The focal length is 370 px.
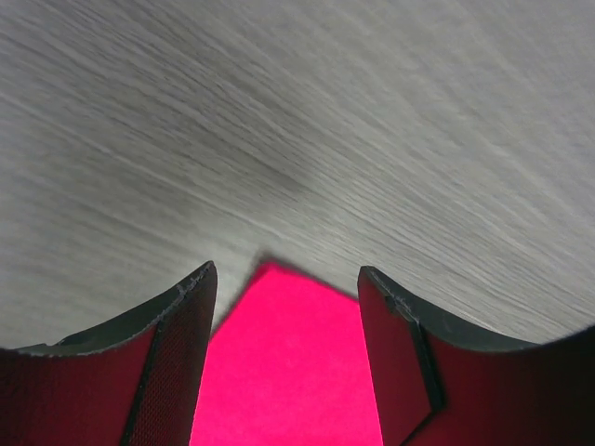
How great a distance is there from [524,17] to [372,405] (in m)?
0.247

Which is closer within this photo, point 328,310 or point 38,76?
point 38,76

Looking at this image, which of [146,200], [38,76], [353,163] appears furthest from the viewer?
[353,163]

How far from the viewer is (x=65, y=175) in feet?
0.481

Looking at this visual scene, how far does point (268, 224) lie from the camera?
18.1 cm

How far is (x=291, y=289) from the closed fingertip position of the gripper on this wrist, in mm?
51

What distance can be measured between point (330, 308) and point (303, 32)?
0.466 ft

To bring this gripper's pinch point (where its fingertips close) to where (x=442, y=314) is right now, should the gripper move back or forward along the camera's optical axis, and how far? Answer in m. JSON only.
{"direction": "back", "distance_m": 0.058}

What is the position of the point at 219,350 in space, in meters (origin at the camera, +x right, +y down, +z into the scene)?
(-0.043, 0.068, 0.198)

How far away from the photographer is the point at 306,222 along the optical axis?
0.186 m

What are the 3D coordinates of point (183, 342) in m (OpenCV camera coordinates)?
(-0.032, 0.033, 0.101)

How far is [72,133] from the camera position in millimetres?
142

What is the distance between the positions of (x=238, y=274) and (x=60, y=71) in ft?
0.371

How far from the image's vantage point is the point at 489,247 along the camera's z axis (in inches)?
9.10

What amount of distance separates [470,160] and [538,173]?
0.054m

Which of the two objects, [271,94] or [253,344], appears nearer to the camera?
[271,94]

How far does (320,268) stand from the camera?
7.82 inches

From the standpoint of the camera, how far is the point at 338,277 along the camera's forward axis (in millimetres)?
204

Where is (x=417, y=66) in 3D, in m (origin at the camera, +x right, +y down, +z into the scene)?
(0.057, -0.076, 0.174)

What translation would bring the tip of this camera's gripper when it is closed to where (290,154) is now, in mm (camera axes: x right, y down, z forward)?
(0, -51, 22)

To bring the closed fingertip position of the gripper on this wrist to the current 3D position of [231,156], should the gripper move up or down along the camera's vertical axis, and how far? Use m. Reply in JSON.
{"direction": "up", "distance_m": 0.049}

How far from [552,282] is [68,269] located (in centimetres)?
30.6

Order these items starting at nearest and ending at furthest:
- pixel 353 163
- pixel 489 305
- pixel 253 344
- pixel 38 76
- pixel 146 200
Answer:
pixel 38 76 → pixel 146 200 → pixel 353 163 → pixel 253 344 → pixel 489 305

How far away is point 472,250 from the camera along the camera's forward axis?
0.228 metres

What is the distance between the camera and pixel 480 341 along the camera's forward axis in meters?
0.068

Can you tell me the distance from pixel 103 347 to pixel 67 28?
123 millimetres

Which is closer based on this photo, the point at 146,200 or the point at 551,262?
the point at 146,200
